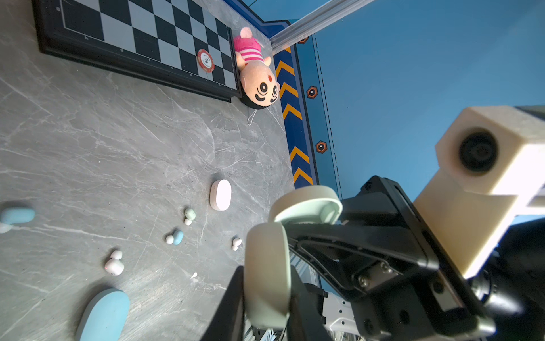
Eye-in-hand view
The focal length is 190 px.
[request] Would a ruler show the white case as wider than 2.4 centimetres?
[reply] yes
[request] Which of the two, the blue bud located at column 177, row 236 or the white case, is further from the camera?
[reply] white case
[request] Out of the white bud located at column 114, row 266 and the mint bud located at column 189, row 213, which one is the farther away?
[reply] mint bud
